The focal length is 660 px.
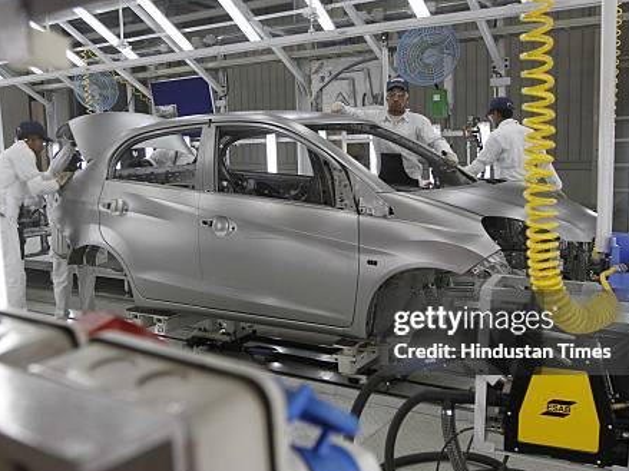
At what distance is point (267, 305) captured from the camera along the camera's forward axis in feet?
13.8

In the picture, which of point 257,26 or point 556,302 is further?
point 257,26

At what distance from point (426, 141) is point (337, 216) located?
2261mm

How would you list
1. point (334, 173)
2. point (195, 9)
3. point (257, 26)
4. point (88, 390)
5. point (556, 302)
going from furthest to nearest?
point (195, 9) → point (257, 26) → point (334, 173) → point (556, 302) → point (88, 390)

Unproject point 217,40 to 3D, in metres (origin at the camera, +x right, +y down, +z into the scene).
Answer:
(-1.24, -2.48, 8.32)

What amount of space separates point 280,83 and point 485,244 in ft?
26.0

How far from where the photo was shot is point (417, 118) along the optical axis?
6005 mm

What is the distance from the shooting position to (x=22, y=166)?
18.3 ft

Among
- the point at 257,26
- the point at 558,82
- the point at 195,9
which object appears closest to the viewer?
the point at 257,26

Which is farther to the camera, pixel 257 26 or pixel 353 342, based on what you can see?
pixel 257 26

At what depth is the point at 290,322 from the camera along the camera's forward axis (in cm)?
420

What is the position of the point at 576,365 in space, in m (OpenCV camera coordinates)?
(0.91, 0.45, 2.30)

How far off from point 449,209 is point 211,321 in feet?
6.52

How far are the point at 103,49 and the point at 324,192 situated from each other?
6837 mm

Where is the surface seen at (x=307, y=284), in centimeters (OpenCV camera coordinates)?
(-5, 30, 407)

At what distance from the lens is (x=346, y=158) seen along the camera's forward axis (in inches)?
160

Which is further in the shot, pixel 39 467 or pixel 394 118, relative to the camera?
pixel 394 118

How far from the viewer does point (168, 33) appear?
8.00 m

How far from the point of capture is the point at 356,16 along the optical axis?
23.4 ft

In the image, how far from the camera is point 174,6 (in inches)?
424

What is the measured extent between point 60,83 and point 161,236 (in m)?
7.44

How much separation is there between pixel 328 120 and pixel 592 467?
9.29ft

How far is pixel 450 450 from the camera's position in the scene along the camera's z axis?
8.57ft
